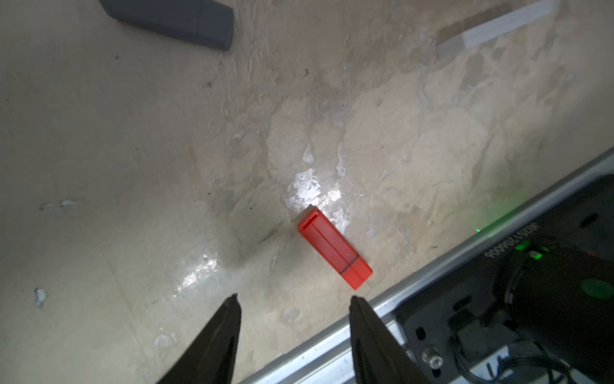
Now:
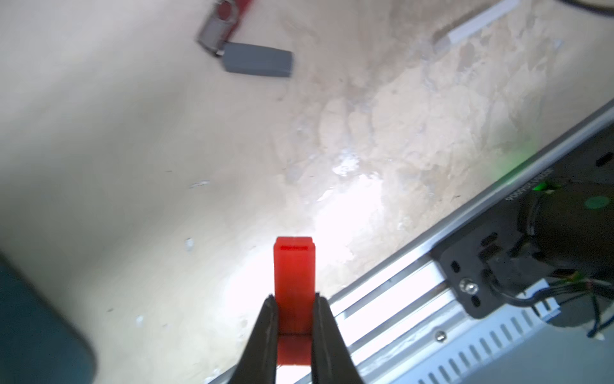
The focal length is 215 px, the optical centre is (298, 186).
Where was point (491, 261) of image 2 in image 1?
[462, 332]
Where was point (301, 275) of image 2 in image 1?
moved
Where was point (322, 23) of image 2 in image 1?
out of view
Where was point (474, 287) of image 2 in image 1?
[438, 360]
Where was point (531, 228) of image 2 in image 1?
[509, 295]
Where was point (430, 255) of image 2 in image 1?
[393, 315]
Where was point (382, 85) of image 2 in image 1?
[364, 90]
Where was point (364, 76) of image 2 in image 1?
[340, 73]
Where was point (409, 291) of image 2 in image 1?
hidden
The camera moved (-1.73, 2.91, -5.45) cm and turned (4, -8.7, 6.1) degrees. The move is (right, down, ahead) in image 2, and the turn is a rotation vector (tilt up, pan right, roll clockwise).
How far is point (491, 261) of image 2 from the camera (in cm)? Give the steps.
In image 1: (462, 332)
Lens distortion: small, but non-square pixels can throw off triangulation
Depth by eye ≈ 17.3 cm
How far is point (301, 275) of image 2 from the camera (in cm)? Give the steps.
In image 1: it moved, so can't triangulate
Depth by eye ≈ 8.2 cm
